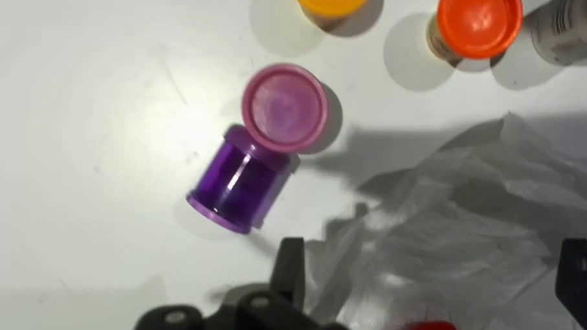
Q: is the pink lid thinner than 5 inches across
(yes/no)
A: Yes
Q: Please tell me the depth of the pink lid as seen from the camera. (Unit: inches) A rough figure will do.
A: Around 11 inches.
